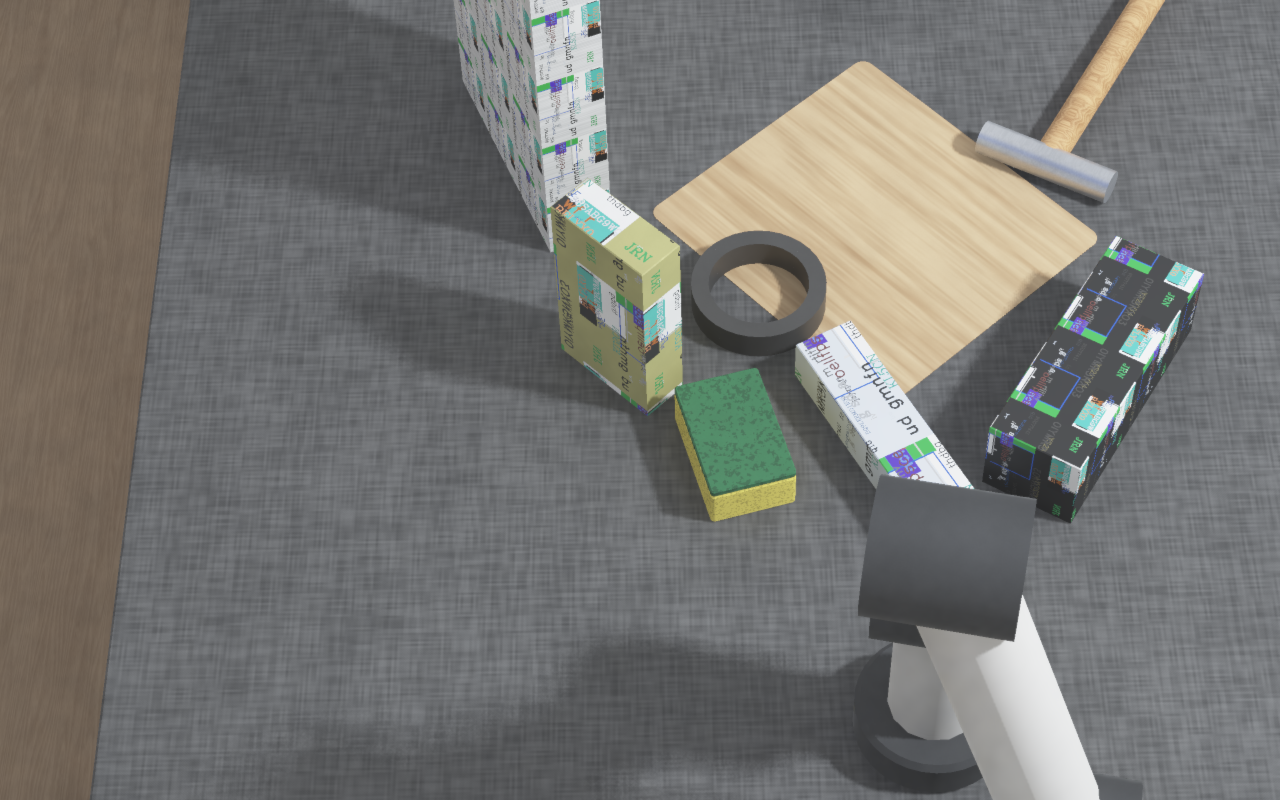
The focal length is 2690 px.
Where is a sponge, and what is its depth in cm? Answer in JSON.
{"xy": [735, 444], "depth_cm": 192.9}
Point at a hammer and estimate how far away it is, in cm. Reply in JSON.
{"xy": [1075, 116], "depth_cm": 212.1}
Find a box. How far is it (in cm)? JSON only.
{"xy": [1091, 378], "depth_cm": 191.7}
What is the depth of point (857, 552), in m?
1.919
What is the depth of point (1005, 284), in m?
2.056
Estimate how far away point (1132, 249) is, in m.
1.985
